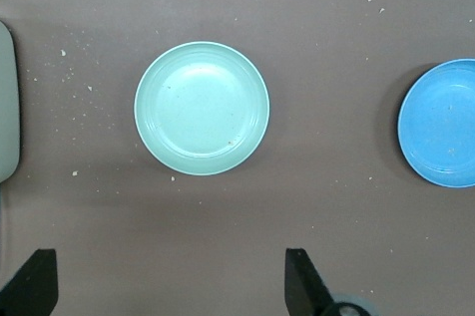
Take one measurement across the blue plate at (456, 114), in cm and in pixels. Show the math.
Real size ≈ 19.3 cm
Edges: (455, 60), (455, 186)
Size in the image = 186 - 60 = 126 px
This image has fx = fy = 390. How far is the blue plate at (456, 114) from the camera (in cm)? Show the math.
Depth = focal length · real size / size in the image = 390 · 19.3 / 126 = 59.7 cm
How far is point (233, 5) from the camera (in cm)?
57.5
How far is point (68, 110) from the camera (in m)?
0.586
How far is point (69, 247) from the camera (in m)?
0.608
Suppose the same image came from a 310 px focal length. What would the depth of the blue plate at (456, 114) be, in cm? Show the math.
Depth = focal length · real size / size in the image = 310 · 19.3 / 126 = 47.5 cm
